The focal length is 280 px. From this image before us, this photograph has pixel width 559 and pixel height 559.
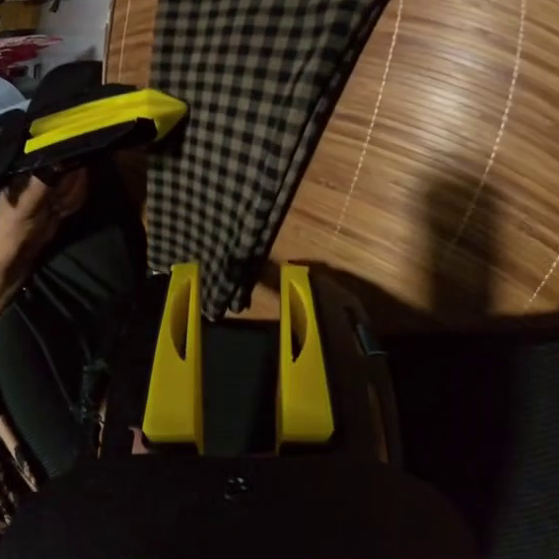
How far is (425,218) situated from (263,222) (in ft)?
0.336

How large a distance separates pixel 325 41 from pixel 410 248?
0.118 metres

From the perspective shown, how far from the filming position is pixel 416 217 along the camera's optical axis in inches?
5.23

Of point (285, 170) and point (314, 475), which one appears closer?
point (314, 475)

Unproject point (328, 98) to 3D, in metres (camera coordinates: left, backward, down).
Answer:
(-0.029, -0.131, -0.097)

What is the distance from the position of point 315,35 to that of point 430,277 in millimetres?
144

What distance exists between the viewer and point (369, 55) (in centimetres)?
11.0

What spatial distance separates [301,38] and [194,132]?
0.105 metres

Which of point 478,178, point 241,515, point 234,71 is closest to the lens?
point 241,515

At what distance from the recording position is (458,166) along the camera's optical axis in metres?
0.112

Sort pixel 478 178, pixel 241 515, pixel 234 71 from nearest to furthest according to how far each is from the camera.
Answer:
pixel 241 515
pixel 478 178
pixel 234 71

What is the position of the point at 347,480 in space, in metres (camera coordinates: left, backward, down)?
(-0.015, -0.048, 0.041)

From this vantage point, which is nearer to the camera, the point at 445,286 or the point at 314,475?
the point at 314,475

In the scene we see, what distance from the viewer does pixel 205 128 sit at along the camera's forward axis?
18.0cm

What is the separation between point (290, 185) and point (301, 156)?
0.020 m

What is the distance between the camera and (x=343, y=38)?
0.108 meters

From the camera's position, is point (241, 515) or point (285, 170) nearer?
point (241, 515)

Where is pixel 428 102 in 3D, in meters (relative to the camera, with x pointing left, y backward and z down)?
(-0.073, -0.107, -0.083)

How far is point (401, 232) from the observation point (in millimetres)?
140

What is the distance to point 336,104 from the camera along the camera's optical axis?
13.0cm

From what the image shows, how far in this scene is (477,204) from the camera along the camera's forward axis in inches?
4.49

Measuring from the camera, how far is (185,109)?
177 mm
